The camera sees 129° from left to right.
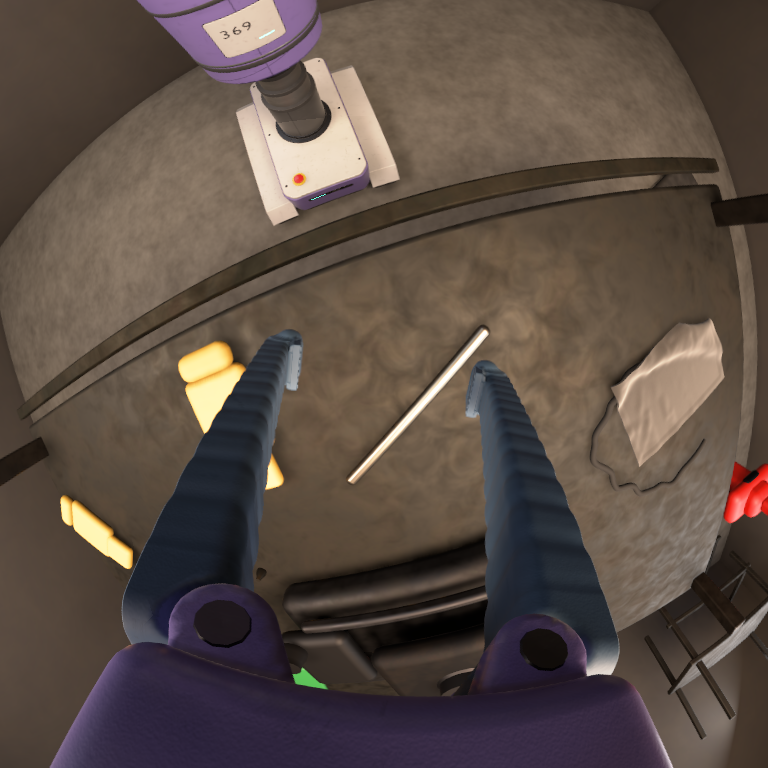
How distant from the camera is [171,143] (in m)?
1.102

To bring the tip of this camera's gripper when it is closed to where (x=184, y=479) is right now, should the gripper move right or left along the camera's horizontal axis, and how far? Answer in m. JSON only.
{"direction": "left", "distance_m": 0.055}

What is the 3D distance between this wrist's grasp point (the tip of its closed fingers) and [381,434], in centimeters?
29.5

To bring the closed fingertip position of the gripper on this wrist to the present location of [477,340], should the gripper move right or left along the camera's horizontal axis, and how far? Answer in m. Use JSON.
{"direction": "right", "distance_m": 0.144}

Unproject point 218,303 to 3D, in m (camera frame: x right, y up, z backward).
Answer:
(-0.702, 0.341, -1.308)

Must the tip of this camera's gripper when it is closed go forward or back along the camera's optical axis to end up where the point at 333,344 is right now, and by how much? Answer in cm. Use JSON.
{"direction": "forward", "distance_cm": 23.9}

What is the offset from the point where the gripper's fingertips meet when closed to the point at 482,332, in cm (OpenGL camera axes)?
(15.2, 6.8, -21.0)

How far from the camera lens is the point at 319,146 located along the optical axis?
0.936m

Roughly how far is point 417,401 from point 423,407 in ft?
0.045

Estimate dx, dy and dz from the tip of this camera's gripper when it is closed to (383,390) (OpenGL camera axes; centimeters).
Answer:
(-0.2, -2.2, -25.8)

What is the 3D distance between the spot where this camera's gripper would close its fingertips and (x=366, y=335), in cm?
24.5

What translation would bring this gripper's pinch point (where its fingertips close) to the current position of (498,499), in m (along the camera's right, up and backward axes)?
(0.041, -0.055, 0.185)

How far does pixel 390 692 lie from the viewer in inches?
33.11

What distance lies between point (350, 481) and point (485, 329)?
0.343 m

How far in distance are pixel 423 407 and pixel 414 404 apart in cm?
1.5

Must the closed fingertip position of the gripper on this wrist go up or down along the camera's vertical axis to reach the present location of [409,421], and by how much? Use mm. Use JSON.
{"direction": "down", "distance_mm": 73}

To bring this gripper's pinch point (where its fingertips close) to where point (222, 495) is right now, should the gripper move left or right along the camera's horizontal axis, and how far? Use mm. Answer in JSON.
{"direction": "left", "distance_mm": 43}

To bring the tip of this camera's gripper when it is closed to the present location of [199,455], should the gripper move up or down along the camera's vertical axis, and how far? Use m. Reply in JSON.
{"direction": "down", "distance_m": 0.034}

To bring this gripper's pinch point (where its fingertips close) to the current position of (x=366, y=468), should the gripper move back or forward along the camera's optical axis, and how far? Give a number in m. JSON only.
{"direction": "forward", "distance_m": 0.272}

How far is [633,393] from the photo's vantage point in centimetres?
55.3
